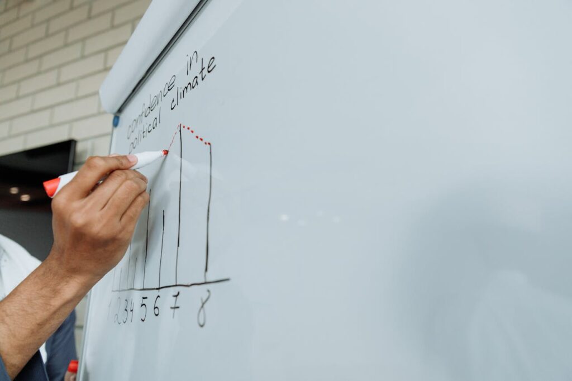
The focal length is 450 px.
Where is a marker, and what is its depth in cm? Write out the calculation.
Location: (68, 176)
Edge pixels: (43, 188), (168, 151)
Span in pixels = √((168 - 43)² + (188 - 151)²) = 130 px
Actual span ≈ 13.0 cm
Depth = focal length · actual span / span in pixels = 450 · 13.0 / 130 = 45.0 cm
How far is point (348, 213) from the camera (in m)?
0.269
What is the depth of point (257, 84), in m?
0.344
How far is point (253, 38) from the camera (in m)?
0.356
